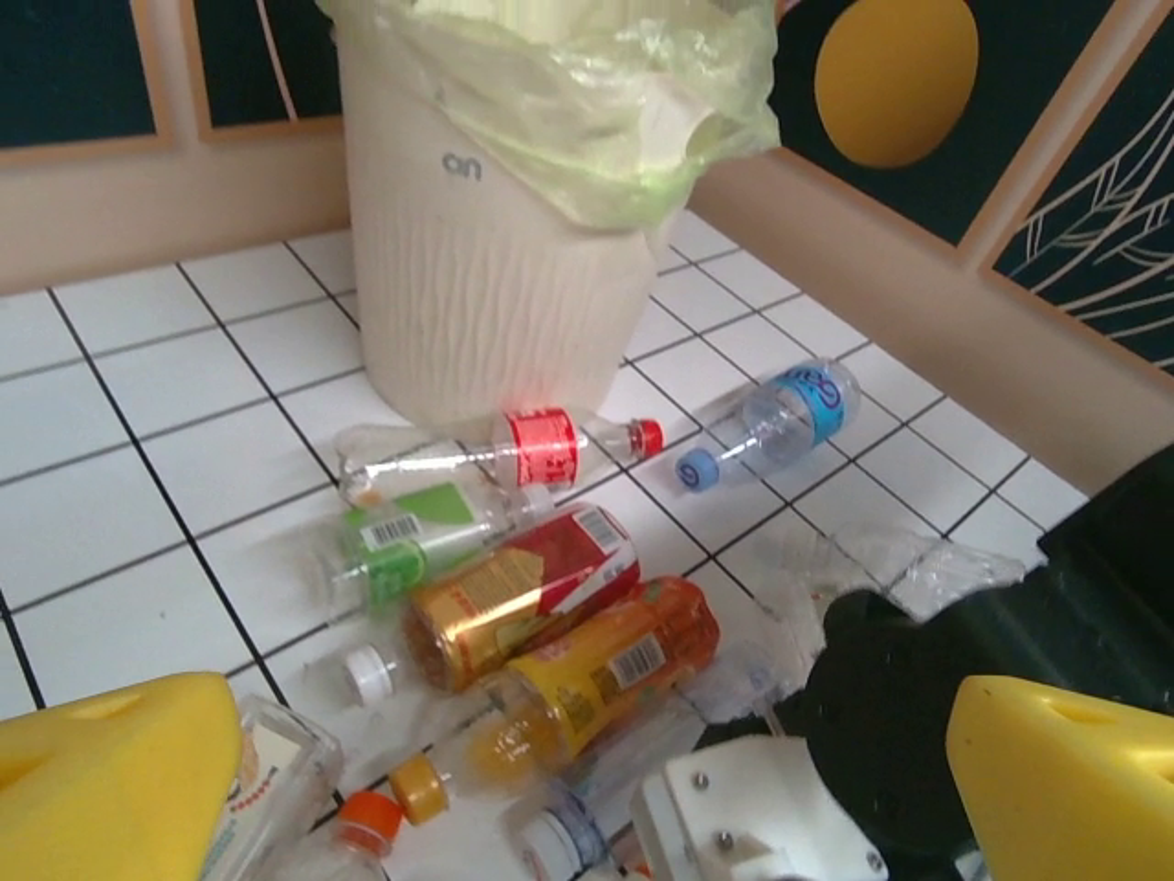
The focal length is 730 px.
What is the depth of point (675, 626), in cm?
42.5
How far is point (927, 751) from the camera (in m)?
0.180
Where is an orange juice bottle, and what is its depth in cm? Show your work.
Pixel: (536, 714)
Opposite edges: (404, 806), (703, 600)
Size in pixels = sqrt((703 - 404)^2 + (806 - 600)^2) = 363 px
Physical size: about 19.8 cm
Distance from the camera = focal length * physical size / size in pixels = 730 * 19.8 / 363 = 39.8 cm
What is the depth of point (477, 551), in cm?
44.7
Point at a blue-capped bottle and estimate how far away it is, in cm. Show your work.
Pixel: (789, 413)
Opposite edges: (744, 394), (790, 463)
Size in pixels = sqrt((790 - 744)^2 + (463 - 394)^2) = 83 px
Physical size: about 6.8 cm
Distance from the camera = focal length * physical size / size in pixels = 730 * 6.8 / 83 = 59.8 cm
